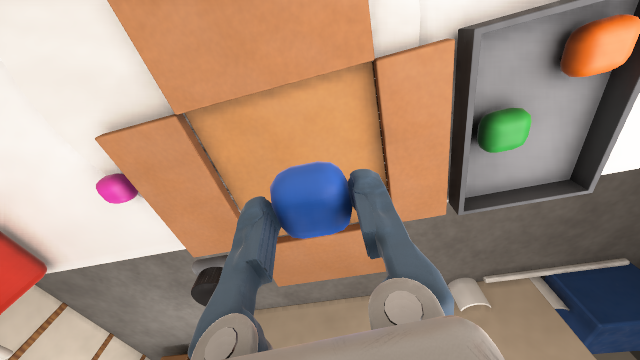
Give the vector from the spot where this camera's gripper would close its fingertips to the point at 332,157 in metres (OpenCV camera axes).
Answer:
(0.017, -0.035, 0.120)

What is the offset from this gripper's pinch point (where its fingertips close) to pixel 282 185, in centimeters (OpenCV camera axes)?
(-1.3, -0.9, -1.7)

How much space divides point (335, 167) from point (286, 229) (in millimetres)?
39

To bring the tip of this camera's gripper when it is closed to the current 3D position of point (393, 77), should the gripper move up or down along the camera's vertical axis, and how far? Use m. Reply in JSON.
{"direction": "up", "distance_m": 0.095}

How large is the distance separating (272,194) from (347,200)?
3.6 cm

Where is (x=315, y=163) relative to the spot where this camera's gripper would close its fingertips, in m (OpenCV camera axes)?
(0.002, -0.020, -0.010)

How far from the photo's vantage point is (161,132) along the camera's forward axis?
21.7 cm

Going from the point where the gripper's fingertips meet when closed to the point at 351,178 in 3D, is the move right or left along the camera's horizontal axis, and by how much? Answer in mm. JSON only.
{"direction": "right", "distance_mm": 19}

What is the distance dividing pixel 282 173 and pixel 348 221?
0.134ft

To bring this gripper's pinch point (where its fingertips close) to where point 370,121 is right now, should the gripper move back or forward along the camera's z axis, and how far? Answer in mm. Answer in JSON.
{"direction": "forward", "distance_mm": 99}

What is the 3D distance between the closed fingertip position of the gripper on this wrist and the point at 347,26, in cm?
13.5

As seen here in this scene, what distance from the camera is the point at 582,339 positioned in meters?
1.615

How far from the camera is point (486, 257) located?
1.763 m

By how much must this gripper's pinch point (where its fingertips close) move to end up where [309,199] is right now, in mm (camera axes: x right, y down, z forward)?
(-1, -3, -19)

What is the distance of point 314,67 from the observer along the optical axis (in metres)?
0.185

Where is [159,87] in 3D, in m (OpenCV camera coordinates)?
(-0.136, -0.078, 0.195)

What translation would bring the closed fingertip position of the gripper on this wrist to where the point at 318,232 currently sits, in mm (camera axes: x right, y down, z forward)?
(3, 14, -9)

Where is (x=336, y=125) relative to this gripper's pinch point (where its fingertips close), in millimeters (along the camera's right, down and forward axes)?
(20, -64, 101)

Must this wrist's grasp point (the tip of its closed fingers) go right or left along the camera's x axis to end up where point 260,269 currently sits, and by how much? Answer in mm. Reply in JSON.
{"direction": "left", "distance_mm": 20}

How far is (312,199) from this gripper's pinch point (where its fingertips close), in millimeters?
20
